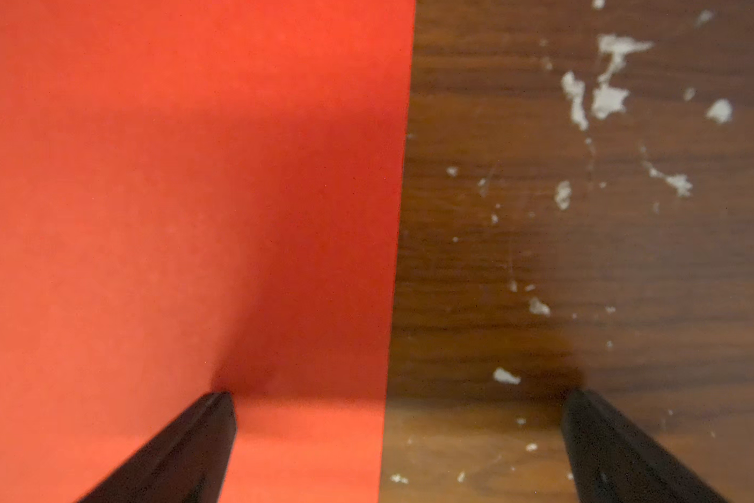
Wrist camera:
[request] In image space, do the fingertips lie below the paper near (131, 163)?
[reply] Yes.
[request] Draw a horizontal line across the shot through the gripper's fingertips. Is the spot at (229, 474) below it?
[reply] Yes.
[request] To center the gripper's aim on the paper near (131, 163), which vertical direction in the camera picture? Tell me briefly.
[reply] Up.
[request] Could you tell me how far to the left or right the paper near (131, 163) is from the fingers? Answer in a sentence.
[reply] I'd say 5.5 centimetres left.
